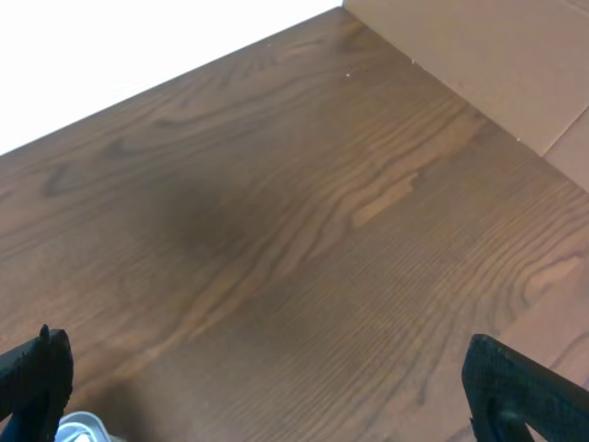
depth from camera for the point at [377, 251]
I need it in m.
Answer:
0.468
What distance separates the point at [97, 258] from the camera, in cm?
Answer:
43.4
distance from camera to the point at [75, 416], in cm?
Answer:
32.7
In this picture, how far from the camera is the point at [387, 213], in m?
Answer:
0.496
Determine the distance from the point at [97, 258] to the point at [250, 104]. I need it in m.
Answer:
0.299
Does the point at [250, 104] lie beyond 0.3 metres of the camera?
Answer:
yes
